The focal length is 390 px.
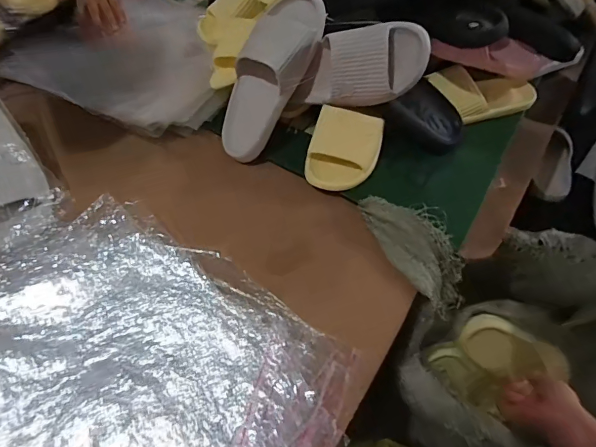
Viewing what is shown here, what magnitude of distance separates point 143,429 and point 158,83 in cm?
58.2

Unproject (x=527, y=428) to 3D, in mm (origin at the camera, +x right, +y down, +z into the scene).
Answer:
(281, 251, 513)

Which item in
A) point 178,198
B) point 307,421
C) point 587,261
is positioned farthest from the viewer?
point 587,261

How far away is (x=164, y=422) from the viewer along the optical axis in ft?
1.37

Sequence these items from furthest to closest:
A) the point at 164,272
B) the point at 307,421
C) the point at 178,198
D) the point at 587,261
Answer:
1. the point at 587,261
2. the point at 178,198
3. the point at 164,272
4. the point at 307,421

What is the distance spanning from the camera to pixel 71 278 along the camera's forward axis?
0.49 m

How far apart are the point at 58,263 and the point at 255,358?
0.29 m

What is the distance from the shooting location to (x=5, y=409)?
1.368 feet

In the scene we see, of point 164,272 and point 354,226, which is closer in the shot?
point 164,272

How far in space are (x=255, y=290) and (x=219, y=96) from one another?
0.37 meters

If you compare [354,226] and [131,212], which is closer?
[131,212]

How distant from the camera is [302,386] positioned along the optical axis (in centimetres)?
44.4

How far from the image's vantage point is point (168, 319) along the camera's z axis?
1.561 feet

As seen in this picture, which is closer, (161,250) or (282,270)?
(161,250)

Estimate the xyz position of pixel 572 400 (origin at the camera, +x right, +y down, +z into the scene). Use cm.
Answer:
(31.6, 20.3, 48.3)

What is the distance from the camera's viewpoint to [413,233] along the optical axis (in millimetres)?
547

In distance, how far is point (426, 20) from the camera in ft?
2.00

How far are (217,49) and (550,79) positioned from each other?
70.5cm

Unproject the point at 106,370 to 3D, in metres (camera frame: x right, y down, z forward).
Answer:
(-0.222, 0.168, 0.445)

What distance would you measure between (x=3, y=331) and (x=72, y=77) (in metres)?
0.51

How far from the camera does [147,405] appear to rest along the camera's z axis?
425 millimetres

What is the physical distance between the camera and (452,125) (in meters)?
0.65

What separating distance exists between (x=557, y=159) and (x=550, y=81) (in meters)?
0.24
